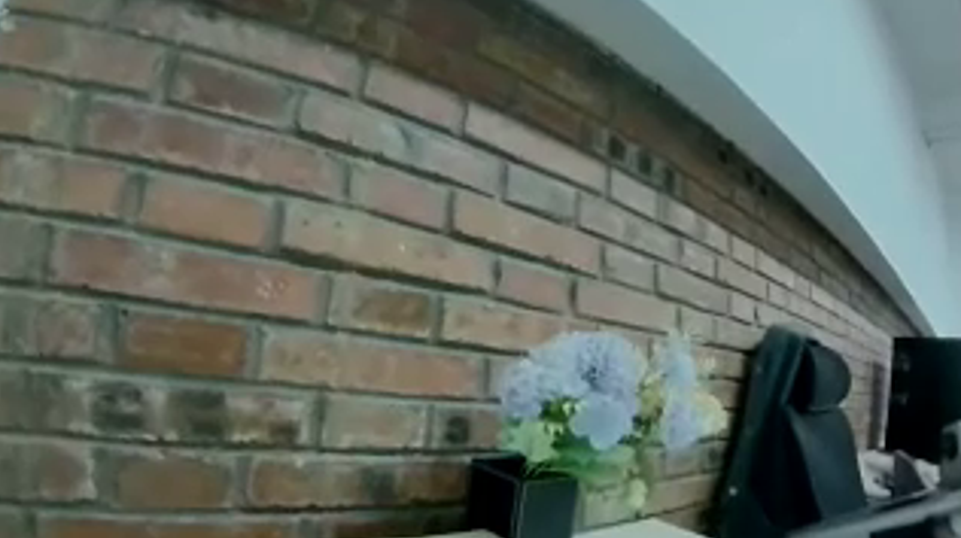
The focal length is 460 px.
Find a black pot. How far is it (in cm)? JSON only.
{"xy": [530, 503], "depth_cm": 42.1}
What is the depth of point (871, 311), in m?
1.499
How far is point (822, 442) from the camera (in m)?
0.715
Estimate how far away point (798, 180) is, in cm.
82.7
